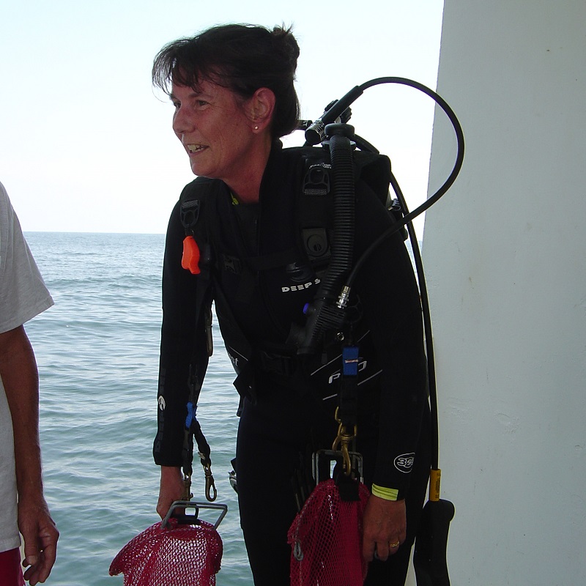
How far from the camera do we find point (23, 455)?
1247mm

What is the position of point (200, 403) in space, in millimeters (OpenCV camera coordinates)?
(-757, 906, 5504)

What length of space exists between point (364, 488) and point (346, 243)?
486mm

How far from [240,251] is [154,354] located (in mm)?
6389

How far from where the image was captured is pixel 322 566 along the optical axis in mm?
1281

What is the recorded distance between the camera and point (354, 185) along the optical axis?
1261 mm

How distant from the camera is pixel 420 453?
139cm

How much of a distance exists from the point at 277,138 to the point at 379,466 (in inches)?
27.5

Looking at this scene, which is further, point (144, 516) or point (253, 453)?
point (144, 516)

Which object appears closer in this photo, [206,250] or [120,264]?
[206,250]

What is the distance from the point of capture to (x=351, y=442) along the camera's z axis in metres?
1.33

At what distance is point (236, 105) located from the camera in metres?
1.30

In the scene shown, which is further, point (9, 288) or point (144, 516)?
point (144, 516)

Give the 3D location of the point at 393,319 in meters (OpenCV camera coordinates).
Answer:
(0.19, 0.05, 1.26)

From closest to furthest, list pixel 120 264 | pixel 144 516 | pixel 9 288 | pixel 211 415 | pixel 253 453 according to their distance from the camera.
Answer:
pixel 9 288 < pixel 253 453 < pixel 144 516 < pixel 211 415 < pixel 120 264

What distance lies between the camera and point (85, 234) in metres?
66.6

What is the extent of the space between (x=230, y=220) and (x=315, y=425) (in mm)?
456

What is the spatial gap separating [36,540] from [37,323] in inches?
321

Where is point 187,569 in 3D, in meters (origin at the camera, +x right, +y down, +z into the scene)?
(-0.21, 0.54, 1.32)

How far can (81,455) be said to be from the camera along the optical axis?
4.34 metres

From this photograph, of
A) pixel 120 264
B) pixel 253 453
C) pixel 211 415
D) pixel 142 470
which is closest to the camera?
pixel 253 453

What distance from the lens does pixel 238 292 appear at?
52.9 inches

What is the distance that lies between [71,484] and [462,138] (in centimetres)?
336
